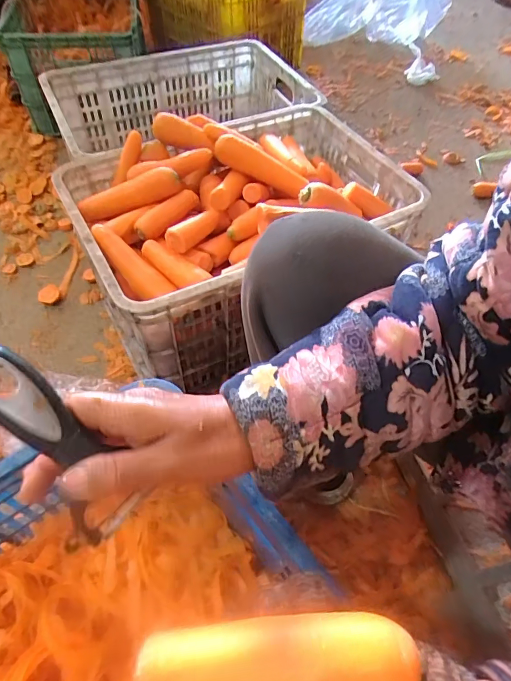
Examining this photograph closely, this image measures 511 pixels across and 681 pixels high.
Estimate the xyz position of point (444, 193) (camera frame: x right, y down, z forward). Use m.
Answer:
(0.512, -0.399, 1.140)

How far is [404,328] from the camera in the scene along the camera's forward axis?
0.271 metres

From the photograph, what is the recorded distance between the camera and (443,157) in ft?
4.039

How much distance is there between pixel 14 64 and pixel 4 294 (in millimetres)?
587

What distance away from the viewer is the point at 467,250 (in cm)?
28.7

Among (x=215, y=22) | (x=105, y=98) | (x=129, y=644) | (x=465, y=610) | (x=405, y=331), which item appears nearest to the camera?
(x=405, y=331)

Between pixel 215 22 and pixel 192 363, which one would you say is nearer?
pixel 192 363

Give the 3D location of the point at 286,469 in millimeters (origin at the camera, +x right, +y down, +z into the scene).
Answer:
(18, 74, 240)

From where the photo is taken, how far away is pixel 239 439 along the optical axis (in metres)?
0.234

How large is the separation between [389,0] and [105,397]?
195.1 centimetres

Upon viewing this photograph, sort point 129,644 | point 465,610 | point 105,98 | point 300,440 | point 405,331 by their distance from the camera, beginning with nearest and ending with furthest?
point 300,440 → point 405,331 → point 129,644 → point 465,610 → point 105,98

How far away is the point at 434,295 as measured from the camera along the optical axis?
29.0 centimetres

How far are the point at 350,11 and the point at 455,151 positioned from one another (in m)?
0.699

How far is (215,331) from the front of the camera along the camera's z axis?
631mm

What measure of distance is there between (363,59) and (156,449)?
1724mm

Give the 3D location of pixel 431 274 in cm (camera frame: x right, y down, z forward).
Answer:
(12.7, -4.7, 30.3)

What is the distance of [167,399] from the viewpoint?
0.802 ft

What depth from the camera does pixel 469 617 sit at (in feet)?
1.791

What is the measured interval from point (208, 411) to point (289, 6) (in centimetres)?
127.3

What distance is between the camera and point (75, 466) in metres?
0.221

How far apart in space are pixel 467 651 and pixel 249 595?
0.308m

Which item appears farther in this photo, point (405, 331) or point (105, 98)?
point (105, 98)

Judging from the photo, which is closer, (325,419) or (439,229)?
(325,419)
